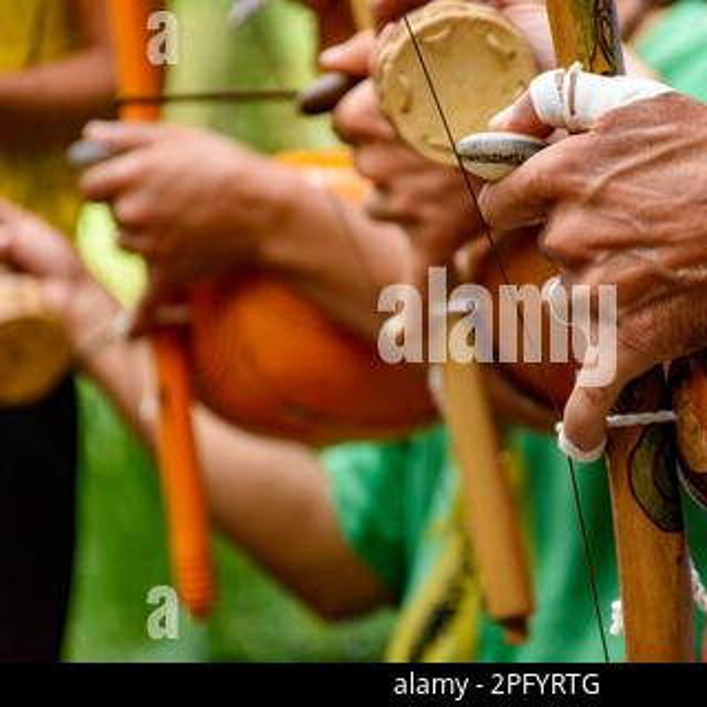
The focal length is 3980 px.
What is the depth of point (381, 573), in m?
2.464
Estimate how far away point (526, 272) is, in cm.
175.7
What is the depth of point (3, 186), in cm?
251.1
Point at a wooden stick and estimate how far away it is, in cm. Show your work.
Pixel: (487, 498)
Endpoints: (449, 321), (520, 641)
Size in the image = sqrt((520 - 449)^2 + (641 - 321)^2) = 328 px
True size ≈ 17.0 cm
Depth = focal length * true size / size in the image = 3980 * 17.0 / 328 = 206.3 cm
